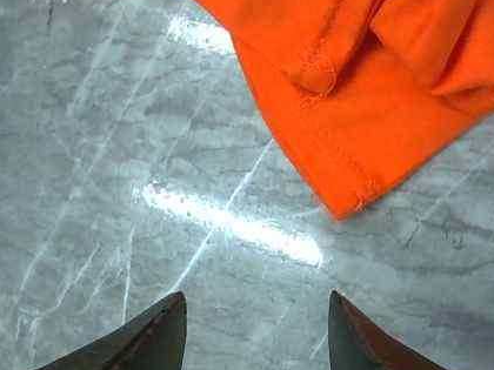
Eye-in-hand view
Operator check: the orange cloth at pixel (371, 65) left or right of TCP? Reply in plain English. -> That's right.
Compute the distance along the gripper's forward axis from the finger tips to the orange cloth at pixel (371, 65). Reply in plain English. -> Something like 3.7 in.
